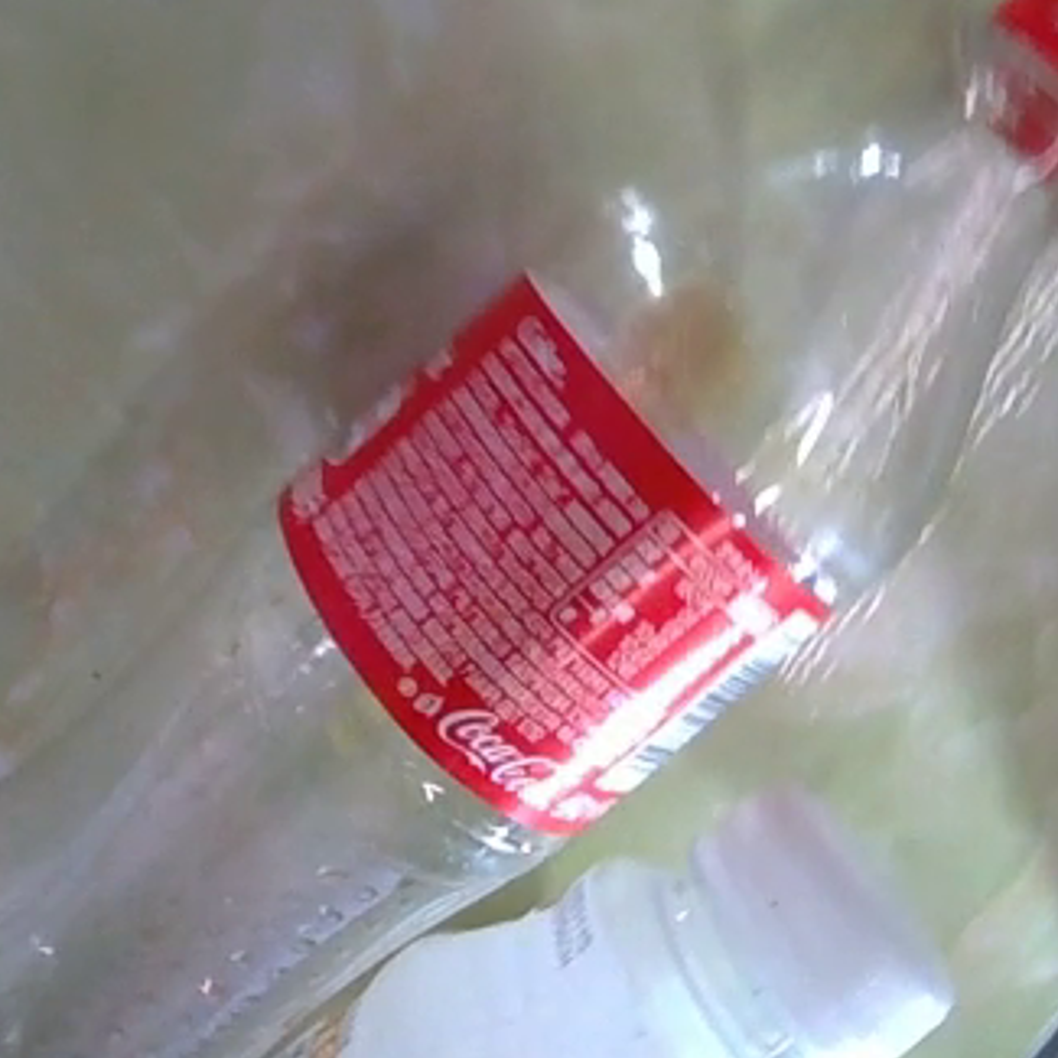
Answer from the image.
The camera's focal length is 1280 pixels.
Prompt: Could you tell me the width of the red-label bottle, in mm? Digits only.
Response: 55

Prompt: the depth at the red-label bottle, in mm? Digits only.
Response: 147

